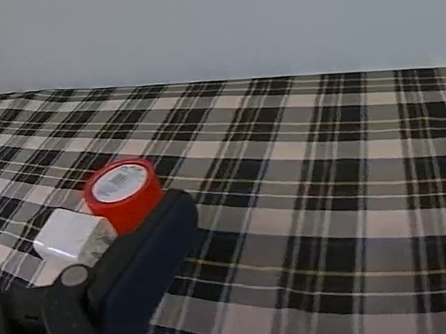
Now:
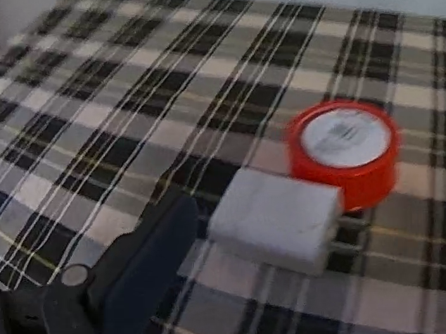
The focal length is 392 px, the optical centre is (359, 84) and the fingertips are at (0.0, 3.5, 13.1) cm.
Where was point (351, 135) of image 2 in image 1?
[122, 180]
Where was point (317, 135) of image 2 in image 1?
[102, 183]
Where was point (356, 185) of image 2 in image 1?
[116, 214]
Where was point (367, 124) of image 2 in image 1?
[136, 173]
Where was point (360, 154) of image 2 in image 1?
[122, 193]
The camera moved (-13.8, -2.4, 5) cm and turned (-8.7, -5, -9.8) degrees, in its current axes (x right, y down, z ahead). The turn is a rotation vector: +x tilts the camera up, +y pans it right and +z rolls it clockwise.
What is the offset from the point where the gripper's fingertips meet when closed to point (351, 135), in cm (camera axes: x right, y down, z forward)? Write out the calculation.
Match in image 1: (122, 180)
Lens distortion: too large to triangulate
Depth by eye ~ 17.9 cm
Right of the camera = (x - centre x) * depth / focal length = (351 - 359) * 17.9 / 392 = -0.4 cm
Down from the camera = (y - centre y) * depth / focal length = (135 - 84) * 17.9 / 392 = 2.3 cm
Offset = (right, down, depth) - fingertips = (-0.4, 2.3, 17.9) - (0.0, 3.5, 13.1) = (-0.4, -1.2, 4.8) cm
If I closed now, would that point be between the fingertips? no
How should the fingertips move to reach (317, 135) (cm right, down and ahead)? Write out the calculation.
Match in image 1: (102, 183)
Lens distortion: too large to triangulate
Depth by eye ~ 17.9 cm
Right of the camera = (x - centre x) * depth / focal length = (317 - 359) * 17.9 / 392 = -1.9 cm
Down from the camera = (y - centre y) * depth / focal length = (135 - 84) * 17.9 / 392 = 2.3 cm
Offset = (right, down, depth) - fingertips = (-1.9, 2.3, 17.9) - (0.0, 3.5, 13.1) = (-1.9, -1.2, 4.8) cm
If I closed now, would that point be between the fingertips? no
